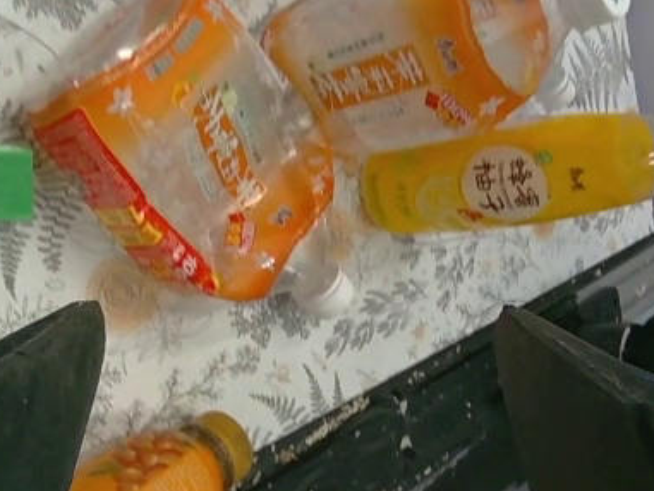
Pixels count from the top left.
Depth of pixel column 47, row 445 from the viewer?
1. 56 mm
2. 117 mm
2
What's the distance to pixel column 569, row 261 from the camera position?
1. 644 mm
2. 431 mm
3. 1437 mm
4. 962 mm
1
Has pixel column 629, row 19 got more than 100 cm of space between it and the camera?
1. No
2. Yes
1
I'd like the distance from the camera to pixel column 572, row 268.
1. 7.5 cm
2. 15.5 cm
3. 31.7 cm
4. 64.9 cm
4
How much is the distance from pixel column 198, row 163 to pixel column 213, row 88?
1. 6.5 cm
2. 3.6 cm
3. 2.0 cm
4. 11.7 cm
2
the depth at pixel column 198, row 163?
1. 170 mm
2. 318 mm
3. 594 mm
2
